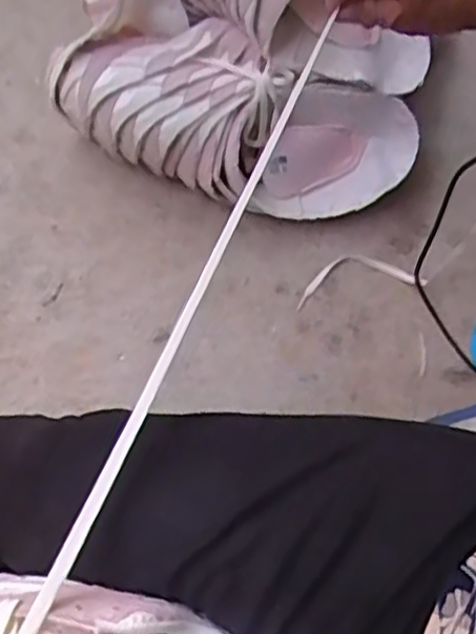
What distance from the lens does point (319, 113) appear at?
85.5cm

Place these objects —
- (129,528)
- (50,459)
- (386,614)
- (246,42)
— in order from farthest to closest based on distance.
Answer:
(246,42), (50,459), (129,528), (386,614)

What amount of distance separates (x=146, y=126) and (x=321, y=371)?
0.335 meters

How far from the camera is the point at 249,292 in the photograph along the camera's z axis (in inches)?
34.98

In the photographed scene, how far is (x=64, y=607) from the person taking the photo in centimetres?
37.5

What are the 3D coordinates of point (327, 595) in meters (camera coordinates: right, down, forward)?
(0.046, 0.143, 0.378)

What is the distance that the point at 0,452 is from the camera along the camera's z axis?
0.492 meters

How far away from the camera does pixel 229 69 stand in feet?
2.679

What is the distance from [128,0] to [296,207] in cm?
29.8

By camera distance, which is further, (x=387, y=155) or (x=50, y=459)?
(x=387, y=155)

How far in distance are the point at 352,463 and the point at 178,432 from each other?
108 mm

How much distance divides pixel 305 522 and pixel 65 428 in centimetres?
17.0

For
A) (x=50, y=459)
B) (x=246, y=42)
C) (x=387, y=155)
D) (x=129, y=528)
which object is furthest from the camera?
(x=387, y=155)

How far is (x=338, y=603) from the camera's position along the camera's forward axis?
0.376 m

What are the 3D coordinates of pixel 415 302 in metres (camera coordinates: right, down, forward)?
(0.209, -0.017, 0.865)

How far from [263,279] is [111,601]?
0.547 m

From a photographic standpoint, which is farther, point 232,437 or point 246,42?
point 246,42

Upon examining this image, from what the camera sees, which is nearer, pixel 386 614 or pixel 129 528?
pixel 386 614

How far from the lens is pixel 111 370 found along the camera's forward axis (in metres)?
0.840

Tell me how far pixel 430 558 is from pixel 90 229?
0.659m

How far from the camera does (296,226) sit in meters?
0.898

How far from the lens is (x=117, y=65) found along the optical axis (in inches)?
31.91

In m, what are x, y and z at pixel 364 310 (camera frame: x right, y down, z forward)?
(0.149, -0.008, 0.874)
